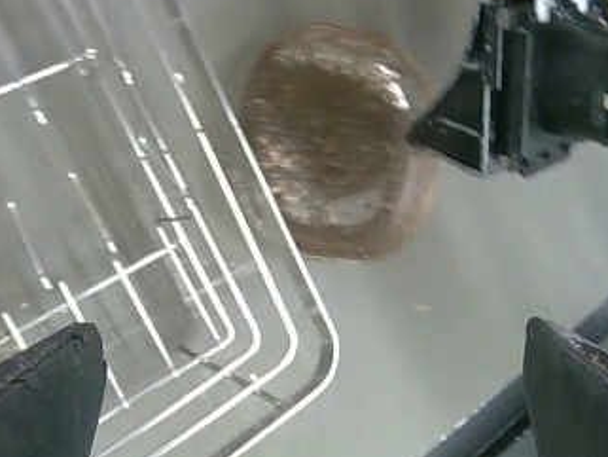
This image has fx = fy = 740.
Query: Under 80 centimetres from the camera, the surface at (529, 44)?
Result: Yes.
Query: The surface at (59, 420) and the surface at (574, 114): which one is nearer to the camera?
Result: The surface at (59, 420).
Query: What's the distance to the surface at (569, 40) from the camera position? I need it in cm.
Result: 36.6 centimetres.
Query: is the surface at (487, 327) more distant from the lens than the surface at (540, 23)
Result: Yes.
